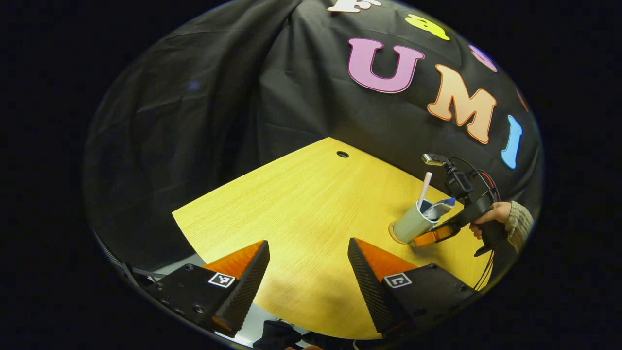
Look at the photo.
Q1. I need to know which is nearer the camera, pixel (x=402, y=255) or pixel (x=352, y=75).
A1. Pixel (x=402, y=255)

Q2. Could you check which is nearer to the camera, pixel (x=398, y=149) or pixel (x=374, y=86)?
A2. Pixel (x=374, y=86)

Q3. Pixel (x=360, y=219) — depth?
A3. Roughly 38.1 cm

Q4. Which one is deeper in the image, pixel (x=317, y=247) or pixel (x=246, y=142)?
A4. Pixel (x=246, y=142)

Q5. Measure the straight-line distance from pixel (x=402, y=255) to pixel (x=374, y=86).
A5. Roughly 68.7 cm

